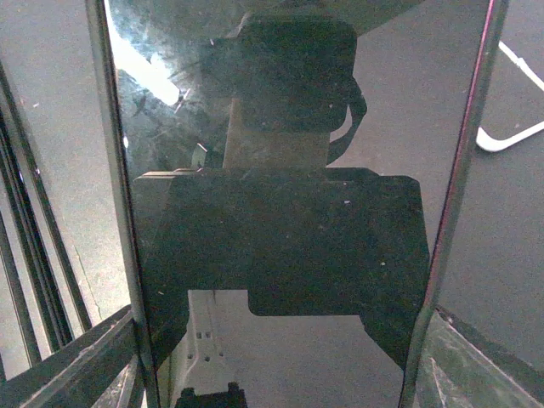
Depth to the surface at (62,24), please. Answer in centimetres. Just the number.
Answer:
39.6
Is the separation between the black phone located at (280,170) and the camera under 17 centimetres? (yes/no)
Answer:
Yes.
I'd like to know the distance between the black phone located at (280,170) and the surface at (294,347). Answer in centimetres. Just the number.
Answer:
5.5
